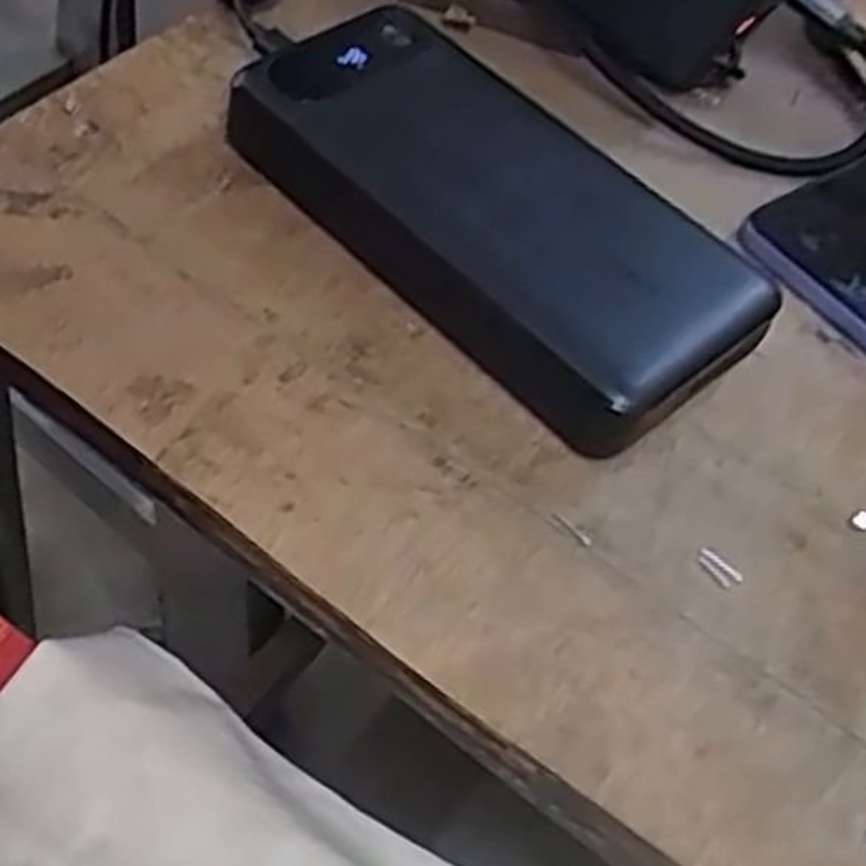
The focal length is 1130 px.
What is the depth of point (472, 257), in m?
0.30
